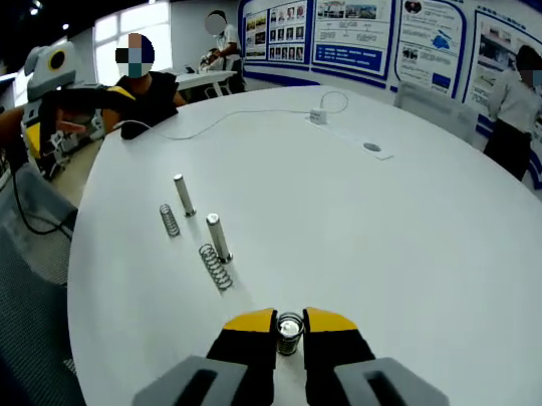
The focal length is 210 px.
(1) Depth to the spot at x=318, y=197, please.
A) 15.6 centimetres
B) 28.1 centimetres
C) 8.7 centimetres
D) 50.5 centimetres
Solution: B
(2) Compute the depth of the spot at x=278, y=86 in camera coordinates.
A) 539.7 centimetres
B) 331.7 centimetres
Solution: B
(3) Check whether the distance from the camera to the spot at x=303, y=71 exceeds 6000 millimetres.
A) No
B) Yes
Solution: A
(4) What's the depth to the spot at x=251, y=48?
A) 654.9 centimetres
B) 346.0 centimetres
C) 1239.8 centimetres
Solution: B
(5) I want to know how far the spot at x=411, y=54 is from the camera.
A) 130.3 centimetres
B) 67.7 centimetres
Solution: A
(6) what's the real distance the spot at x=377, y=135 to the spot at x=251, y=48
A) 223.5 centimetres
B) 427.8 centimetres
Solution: B
